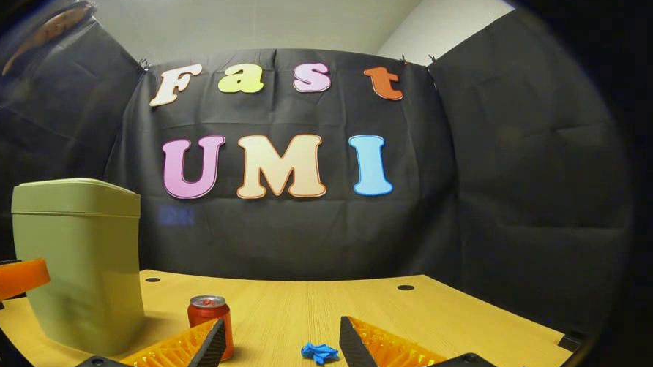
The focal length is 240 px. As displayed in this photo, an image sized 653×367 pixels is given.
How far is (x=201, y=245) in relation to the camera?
2.738 feet

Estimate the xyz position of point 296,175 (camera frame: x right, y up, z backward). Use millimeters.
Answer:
(-114, 40, -952)

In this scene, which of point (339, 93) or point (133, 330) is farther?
point (339, 93)

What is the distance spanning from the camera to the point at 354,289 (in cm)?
67.0

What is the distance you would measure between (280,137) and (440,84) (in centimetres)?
93.0

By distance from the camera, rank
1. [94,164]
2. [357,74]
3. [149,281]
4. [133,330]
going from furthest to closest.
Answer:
1. [357,74]
2. [94,164]
3. [149,281]
4. [133,330]

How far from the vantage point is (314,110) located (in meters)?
1.061

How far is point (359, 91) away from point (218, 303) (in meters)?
1.165

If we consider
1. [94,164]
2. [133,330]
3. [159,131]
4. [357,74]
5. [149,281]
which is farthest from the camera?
[357,74]

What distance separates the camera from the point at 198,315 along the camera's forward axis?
0.232 metres

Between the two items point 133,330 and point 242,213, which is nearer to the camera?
point 133,330

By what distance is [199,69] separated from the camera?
3.581 ft

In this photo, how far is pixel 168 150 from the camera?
36.70 inches

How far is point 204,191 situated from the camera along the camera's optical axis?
2.941 ft

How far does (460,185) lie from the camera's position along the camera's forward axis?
0.999 meters

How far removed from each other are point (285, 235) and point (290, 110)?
628 millimetres

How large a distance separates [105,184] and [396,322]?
0.604 metres

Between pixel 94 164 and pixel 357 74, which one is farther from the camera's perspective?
pixel 357 74

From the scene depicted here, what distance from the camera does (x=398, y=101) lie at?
1.128m

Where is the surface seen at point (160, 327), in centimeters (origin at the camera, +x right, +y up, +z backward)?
(-30.4, -29.3, -28.8)

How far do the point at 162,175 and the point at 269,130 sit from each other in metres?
0.526

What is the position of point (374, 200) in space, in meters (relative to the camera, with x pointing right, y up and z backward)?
(0.192, -0.070, -0.948)

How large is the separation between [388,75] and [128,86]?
141.6cm
